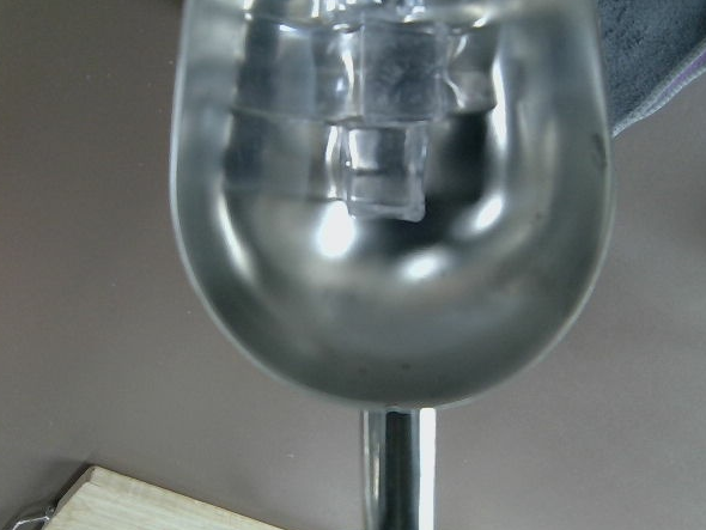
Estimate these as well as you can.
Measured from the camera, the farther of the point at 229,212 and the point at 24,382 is the point at 24,382.
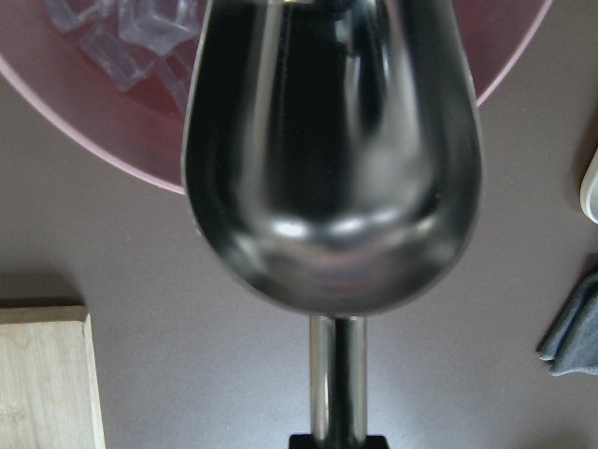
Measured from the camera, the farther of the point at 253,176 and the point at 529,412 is the point at 529,412.
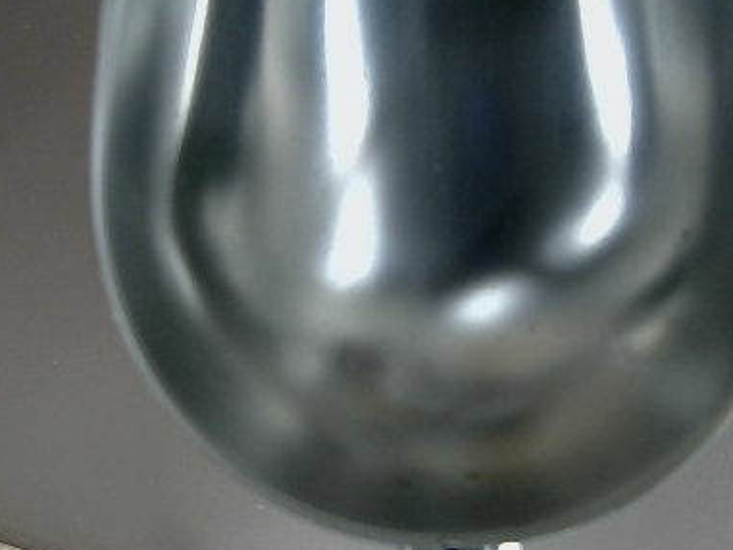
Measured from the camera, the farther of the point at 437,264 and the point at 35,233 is the point at 35,233.
